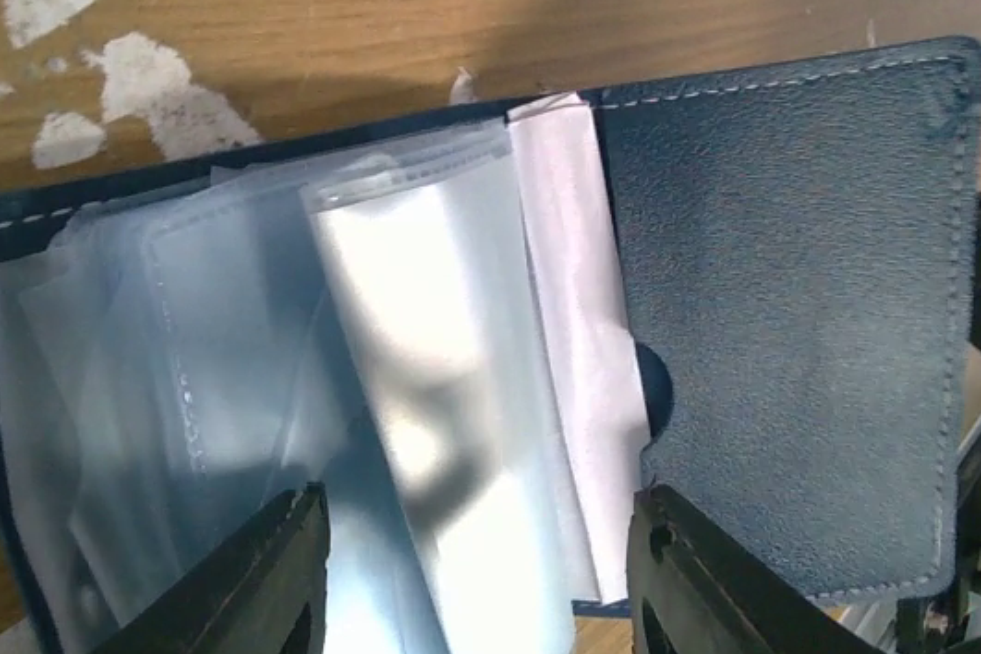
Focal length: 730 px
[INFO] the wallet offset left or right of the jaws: 4.6 centimetres right
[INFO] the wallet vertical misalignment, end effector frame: 3.6 centimetres up
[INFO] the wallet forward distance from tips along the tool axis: 2.8 centimetres
